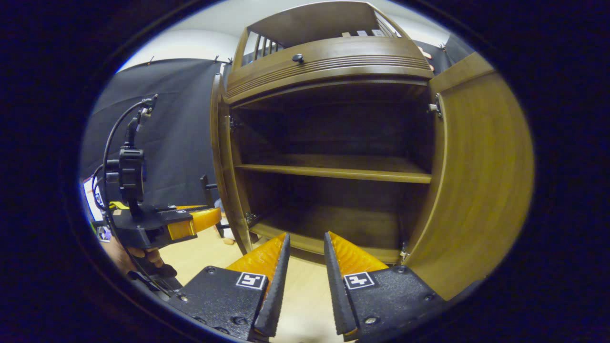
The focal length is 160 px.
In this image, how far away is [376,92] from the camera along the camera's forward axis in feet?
1.048

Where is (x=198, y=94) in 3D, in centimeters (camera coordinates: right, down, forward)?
(-76.6, -64.8, 73.0)

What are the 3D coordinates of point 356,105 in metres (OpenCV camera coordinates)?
(0.205, -0.322, 0.540)

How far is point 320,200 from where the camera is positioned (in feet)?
2.577

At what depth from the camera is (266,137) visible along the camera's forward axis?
59.9cm

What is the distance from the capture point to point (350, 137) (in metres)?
0.604

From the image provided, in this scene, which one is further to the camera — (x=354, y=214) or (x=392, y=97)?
(x=354, y=214)

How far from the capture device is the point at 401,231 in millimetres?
444

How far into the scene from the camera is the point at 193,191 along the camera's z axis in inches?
33.20

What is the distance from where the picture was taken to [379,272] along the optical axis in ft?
0.210

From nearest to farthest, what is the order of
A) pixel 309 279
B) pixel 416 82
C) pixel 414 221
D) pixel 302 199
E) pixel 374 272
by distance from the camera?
pixel 374 272 < pixel 416 82 < pixel 414 221 < pixel 309 279 < pixel 302 199

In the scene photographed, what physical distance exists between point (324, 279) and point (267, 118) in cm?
72.7

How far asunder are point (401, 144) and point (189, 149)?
120.0 cm

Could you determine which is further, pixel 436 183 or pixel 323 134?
pixel 323 134

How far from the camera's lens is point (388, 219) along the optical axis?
1.904 feet

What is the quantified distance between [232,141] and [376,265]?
0.504 meters

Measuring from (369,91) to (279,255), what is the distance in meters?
0.430

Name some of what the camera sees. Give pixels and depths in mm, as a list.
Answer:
- brown wooden shoe cabinet (329, 67): 242 mm
- bottom board (333, 224): 594 mm
